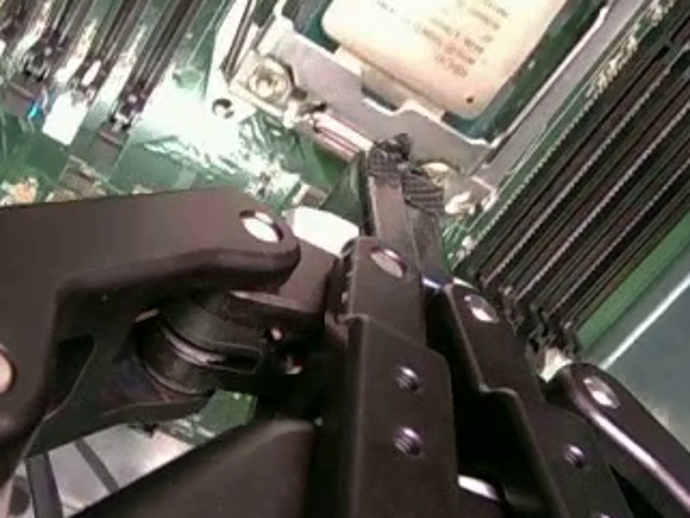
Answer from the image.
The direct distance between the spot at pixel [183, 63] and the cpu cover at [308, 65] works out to 29 mm.
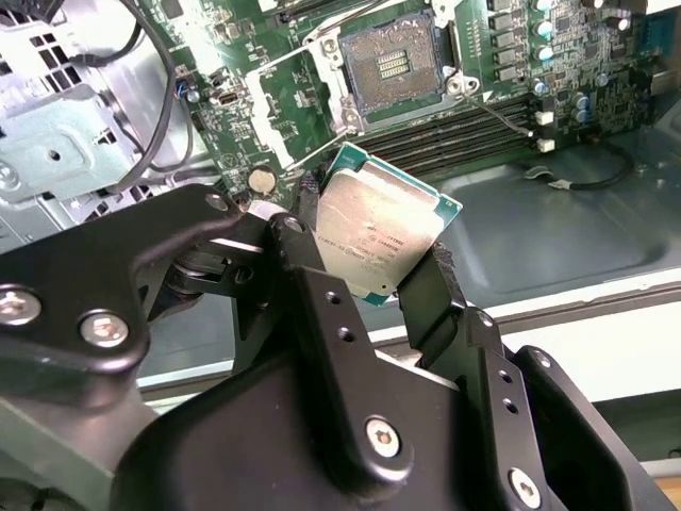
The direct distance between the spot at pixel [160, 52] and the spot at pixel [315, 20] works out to 100 mm.
